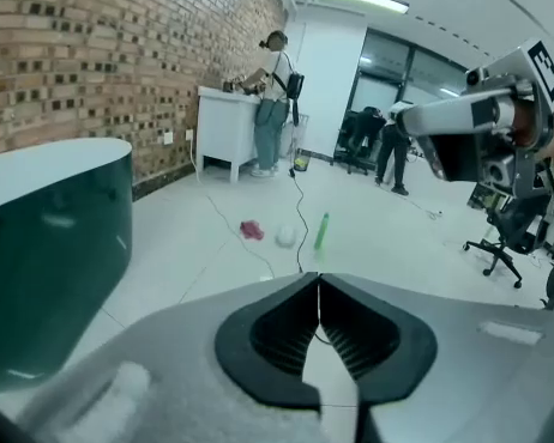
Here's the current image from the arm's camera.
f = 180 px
The direct distance between the surface at (x=166, y=261) and the surface at (x=363, y=258) works out to four feet.
The surface at (x=190, y=194) and the surface at (x=423, y=198) are ten feet apart.
The z-distance from the camera to the surface at (x=190, y=194) is five feet.
The distance separating the surface at (x=409, y=159) and the surface at (x=173, y=226) is roughly nine feet.
